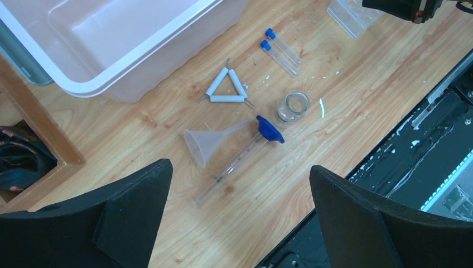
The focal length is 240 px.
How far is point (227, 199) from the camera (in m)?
0.382
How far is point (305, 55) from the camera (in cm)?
42.2
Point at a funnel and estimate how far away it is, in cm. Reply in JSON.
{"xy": [202, 140], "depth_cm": 36.4}
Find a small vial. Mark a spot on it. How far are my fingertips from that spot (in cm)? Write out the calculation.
Where the fingertips would meet: pixel (239, 166), depth ~ 14.9 cm
Small vial: pixel (276, 55), depth ~ 41.6 cm
Forward = object depth - fingertip depth = 41.6 - 14.9 = 26.7 cm
Right of the fingertips ~ 6.3 cm
Down from the fingertips ~ -15.8 cm
Distance = sqrt(forward**2 + right**2 + down**2) = sqrt(26.7**2 + 6.3**2 + (-15.8)**2) = 31.7 cm
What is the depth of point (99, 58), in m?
0.389
